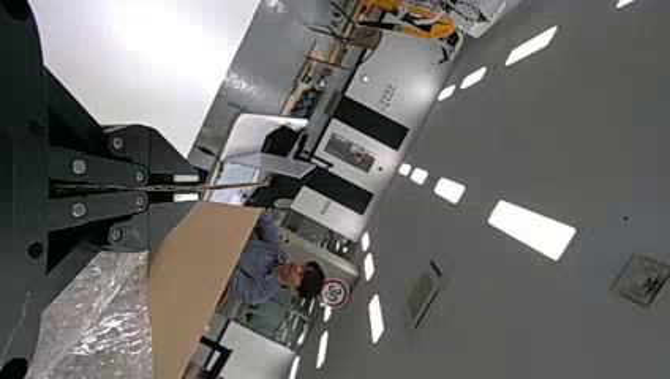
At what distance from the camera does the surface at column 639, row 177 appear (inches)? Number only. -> 83.1
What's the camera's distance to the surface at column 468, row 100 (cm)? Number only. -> 653.2
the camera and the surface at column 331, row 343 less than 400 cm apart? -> Nope
